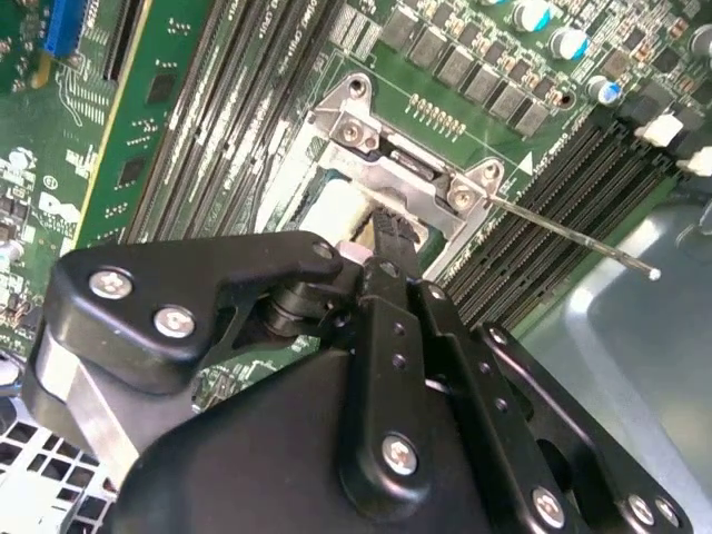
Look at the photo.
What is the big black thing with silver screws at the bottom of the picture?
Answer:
A robotic hand or gripper
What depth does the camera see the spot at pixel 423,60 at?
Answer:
Approx. 13.5cm.
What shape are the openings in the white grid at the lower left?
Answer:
The openings are roughly square.
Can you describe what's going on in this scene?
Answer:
A black mechanical hand is reaching over a green circuit board inside what looks like a computer or server. Its fingers are near a metal bracket around a processor socket, with rows of dark memory slots on either side. A smooth grey surface is visible on the right, and a white grid with square holes is at the lower left.
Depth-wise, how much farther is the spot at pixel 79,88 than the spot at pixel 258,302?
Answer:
Approx. 3.7cm.
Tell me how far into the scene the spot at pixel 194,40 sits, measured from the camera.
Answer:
Approx. 13.1cm.
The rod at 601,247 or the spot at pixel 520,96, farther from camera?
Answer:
The rod at 601,247.
